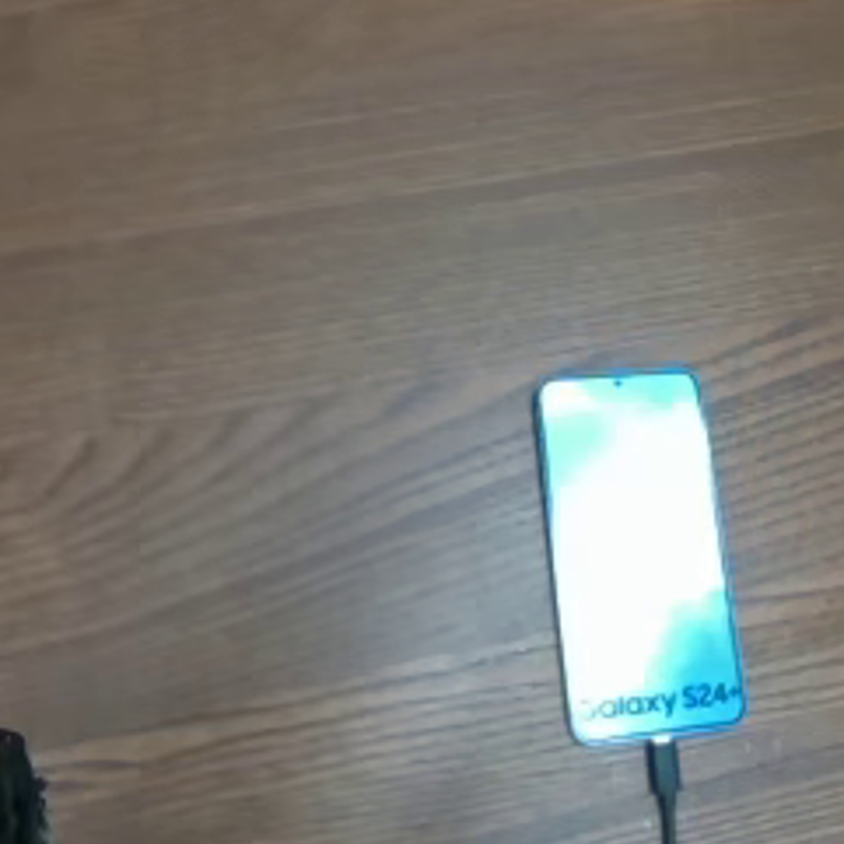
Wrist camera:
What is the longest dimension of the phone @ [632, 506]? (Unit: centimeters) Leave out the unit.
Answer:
15.6
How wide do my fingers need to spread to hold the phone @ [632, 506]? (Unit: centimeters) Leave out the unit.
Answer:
7.5
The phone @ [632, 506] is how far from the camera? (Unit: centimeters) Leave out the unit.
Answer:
50.0
